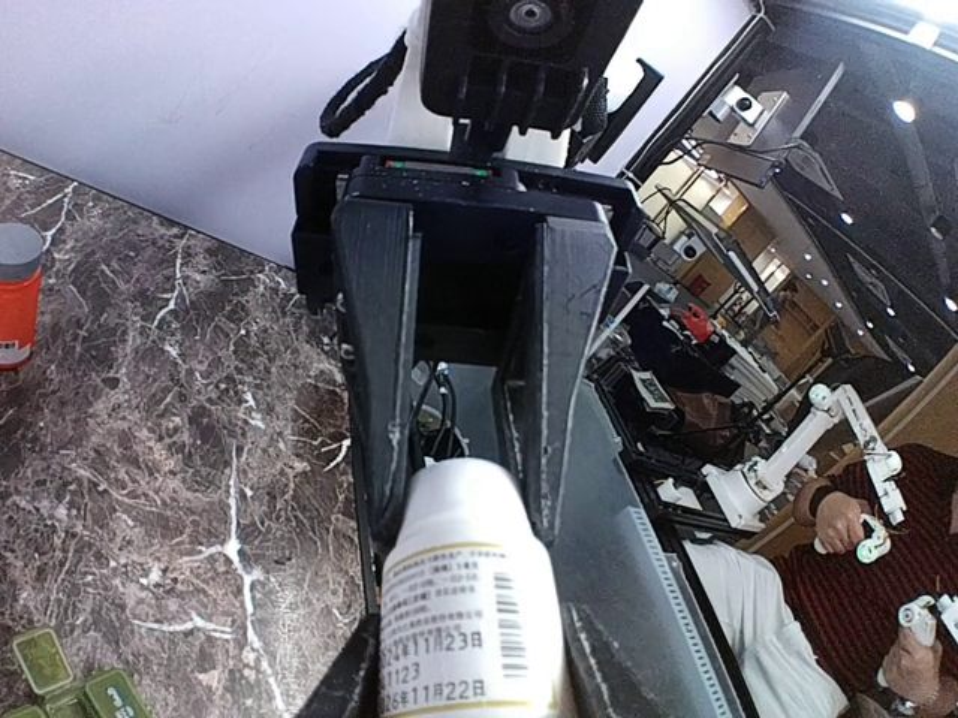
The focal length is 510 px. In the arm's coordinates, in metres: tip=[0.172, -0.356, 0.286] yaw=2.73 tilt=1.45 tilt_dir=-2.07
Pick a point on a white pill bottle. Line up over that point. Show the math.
White pill bottle: pixel (470, 639)
Going straight down, the gripper lands at: (479, 633)
Error right in the image: about -0.014 m
Error up in the image: about -0.013 m
Image right, in the arm's axes = (cos(yaw), sin(yaw)) = (cos(2.73), sin(2.73)) = (-0.916, 0.400)
Image up, in the arm's axes = (-sin(yaw), cos(yaw)) = (-0.400, -0.916)
Move = error right * image right + error up * image up = -0.014 * (-0.916, 0.400) + (-0.013) * (-0.400, -0.916) = (0.018, 0.006) m
New position = tip + move = (0.172, -0.356) + (0.018, 0.006) = (0.190, -0.350) m
Distance to move = sqrt(0.018^2 + 0.006^2) = 0.019 m
Lined up before moving (within 0.02 m)? 0.019 < 0.02, so yes
